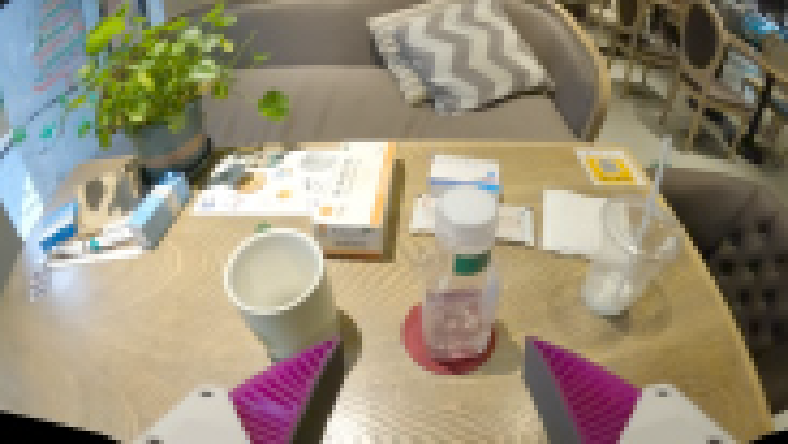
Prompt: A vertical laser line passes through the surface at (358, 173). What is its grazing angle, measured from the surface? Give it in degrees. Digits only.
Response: 88

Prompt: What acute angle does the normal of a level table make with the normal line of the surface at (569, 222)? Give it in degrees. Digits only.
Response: 1

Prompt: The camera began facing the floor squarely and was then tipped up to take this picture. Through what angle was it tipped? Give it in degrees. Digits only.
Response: 45

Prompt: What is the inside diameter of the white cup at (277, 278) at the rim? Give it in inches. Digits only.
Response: 3

